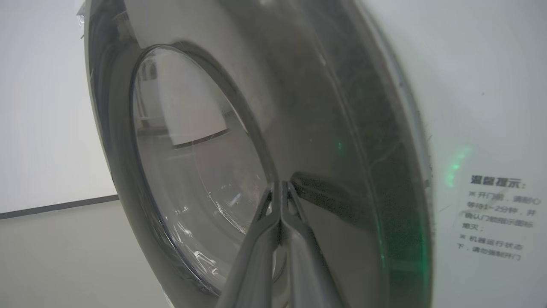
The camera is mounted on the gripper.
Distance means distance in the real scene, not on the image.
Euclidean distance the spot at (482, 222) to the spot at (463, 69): 7 cm
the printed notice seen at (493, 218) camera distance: 9 cm
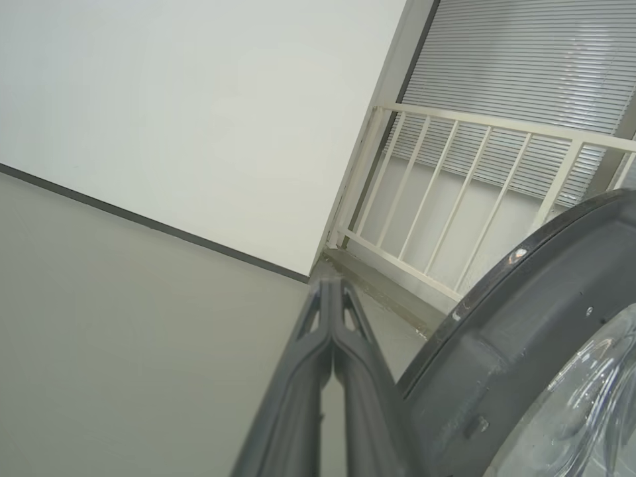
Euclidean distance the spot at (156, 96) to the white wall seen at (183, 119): 12 cm
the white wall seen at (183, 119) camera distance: 128 cm
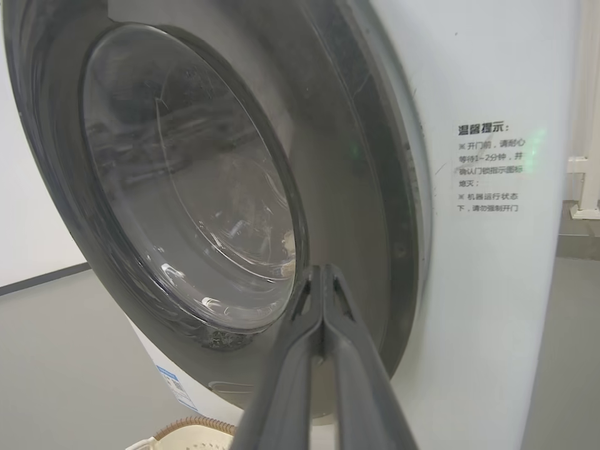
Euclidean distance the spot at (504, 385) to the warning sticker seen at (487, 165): 15 cm
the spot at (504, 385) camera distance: 19 cm
